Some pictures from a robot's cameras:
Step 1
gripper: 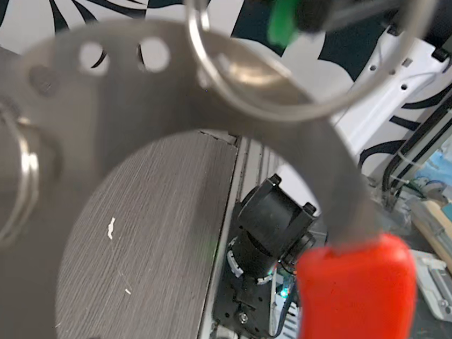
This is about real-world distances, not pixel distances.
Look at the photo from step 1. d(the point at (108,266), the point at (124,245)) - 0.038 m.
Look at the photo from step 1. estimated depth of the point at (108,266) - 0.451 m.
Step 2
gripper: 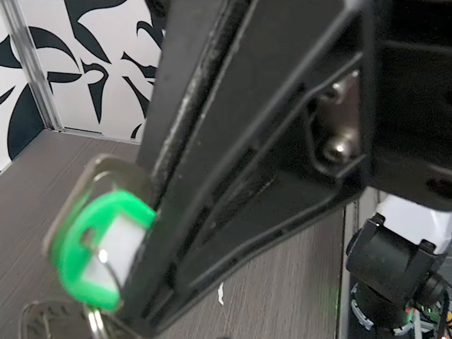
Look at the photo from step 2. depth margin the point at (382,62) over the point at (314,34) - 0.020 m.
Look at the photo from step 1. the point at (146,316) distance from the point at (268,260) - 0.167 m.
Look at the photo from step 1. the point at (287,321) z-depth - 0.503 m.
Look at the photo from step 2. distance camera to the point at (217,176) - 0.077 m.
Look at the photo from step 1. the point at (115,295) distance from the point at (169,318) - 0.070 m.
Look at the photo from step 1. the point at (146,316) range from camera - 0.430 m.
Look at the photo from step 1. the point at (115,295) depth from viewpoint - 0.430 m.
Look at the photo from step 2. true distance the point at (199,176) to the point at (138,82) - 0.752 m.
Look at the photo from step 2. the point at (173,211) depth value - 0.078 m.
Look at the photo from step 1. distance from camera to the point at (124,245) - 0.480 m.
